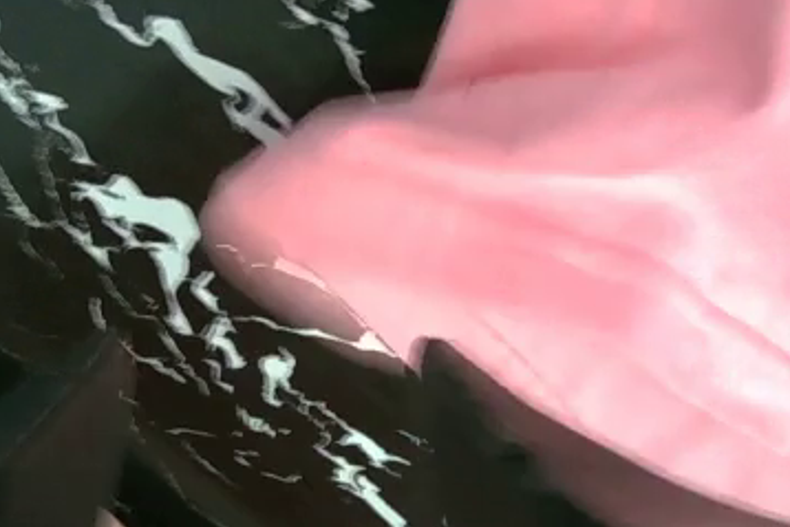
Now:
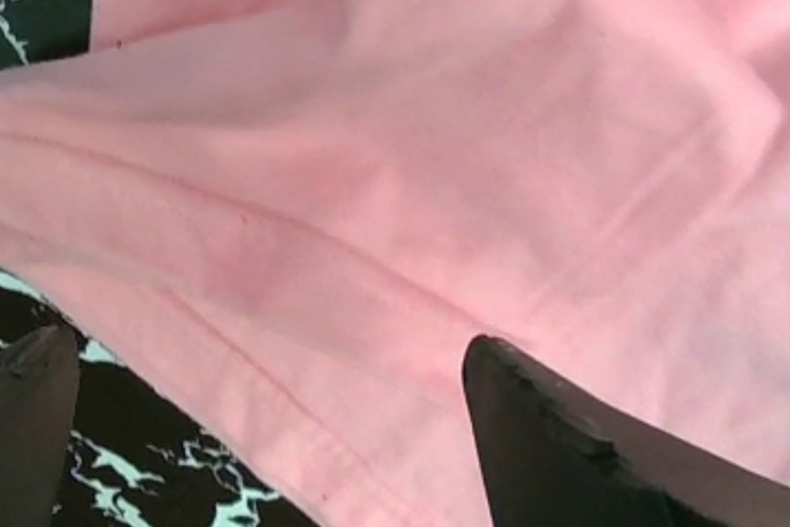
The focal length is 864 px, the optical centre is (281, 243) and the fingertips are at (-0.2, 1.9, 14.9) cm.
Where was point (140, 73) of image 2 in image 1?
[503, 117]
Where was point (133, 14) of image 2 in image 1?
[493, 47]
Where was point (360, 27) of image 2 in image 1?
[785, 92]
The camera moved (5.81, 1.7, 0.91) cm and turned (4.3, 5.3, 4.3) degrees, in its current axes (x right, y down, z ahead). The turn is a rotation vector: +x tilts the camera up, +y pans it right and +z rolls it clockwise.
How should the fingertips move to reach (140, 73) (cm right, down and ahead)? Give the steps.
Same point in image 1: (503, 117)
Lens distortion: small
With the camera's turn undone = (503, 117) rotated by (-4.3, -5.3, -4.3) degrees = (411, 171)
Parallax in x = 411 - 140 = 271 px
Pixels from centre = 411 - 281 = 130 px
Depth = (focal length * move right - pixels from centre * move ahead) / parallax = (864 * 5.81 - 130 * 0.91) / 271 = (5019.84 - 118.3) / 271 = 4901.54 / 271 = 18.1 cm
Right of the camera = (x - centre x) * depth / focal length = (140 - 281) * 18.1 / 864 = -3.0 cm
Down from the camera = (y - centre y) * depth / focal length = (73 - 243) * 18.1 / 864 = -3.6 cm
Offset = (right, down, depth) - fingertips = (-3.0, -3.6, 18.1) - (-0.2, 1.9, 14.9) = (-2.8, -5.5, 3.2) cm
Would the fingertips close on that exact spot? no
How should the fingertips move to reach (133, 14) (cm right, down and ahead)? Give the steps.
Same point in image 1: (493, 47)
Lens distortion: small
With the camera's turn undone = (493, 47) rotated by (-4.3, -5.3, -4.3) degrees = (395, 105)
Parallax in x = 395 - 133 = 262 px
Pixels from centre = 395 - 281 = 114 px
Depth = (focal length * move right - pixels from centre * move ahead) / parallax = (864 * 5.81 - 114 * 0.91) / 262 = (5019.84 - 103.74) / 262 = 4916.1 / 262 = 18.8 cm
Right of the camera = (x - centre x) * depth / focal length = (133 - 281) * 18.8 / 864 = -3.2 cm
Down from the camera = (y - centre y) * depth / focal length = (14 - 243) * 18.8 / 864 = -5.0 cm
Offset = (right, down, depth) - fingertips = (-3.2, -5.0, 18.8) - (-0.2, 1.9, 14.9) = (-3.0, -6.9, 3.9) cm
Would the fingertips close on that exact spot? no
